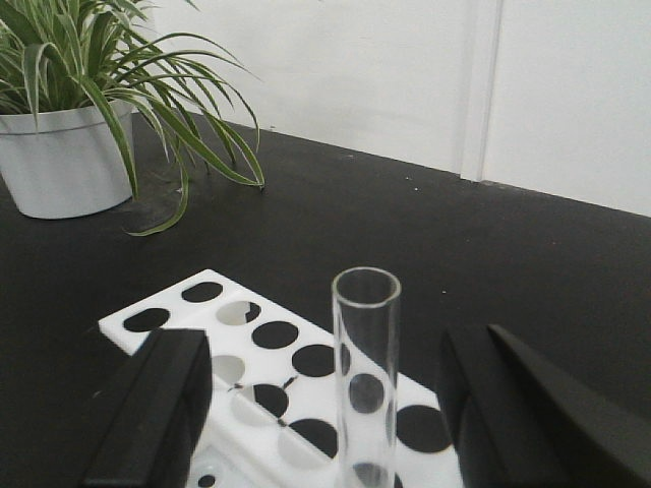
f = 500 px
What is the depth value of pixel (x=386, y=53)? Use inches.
Roughly 28.0 inches from the viewpoint.
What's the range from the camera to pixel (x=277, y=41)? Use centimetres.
84.1 centimetres, roughly.
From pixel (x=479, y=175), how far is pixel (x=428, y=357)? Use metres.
About 0.372 metres apart.
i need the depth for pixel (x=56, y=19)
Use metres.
The camera is 0.508 metres from pixel (x=56, y=19).
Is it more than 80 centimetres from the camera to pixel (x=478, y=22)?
no
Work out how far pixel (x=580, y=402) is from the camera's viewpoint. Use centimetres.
About 8.0 centimetres from the camera.
